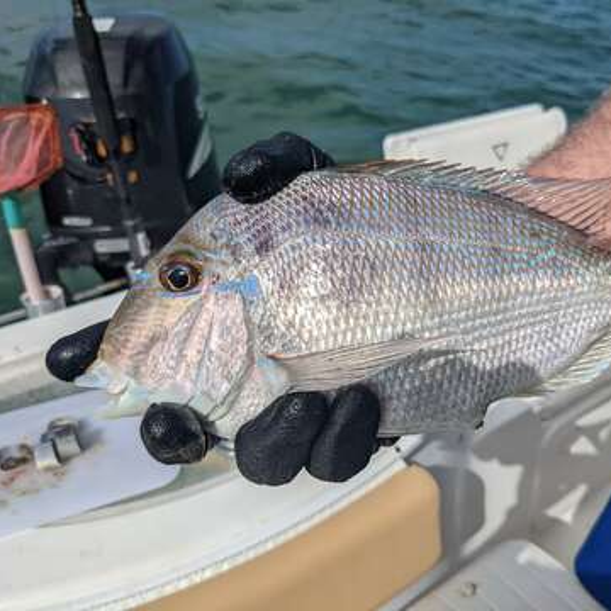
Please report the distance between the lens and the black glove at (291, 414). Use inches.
22.5in
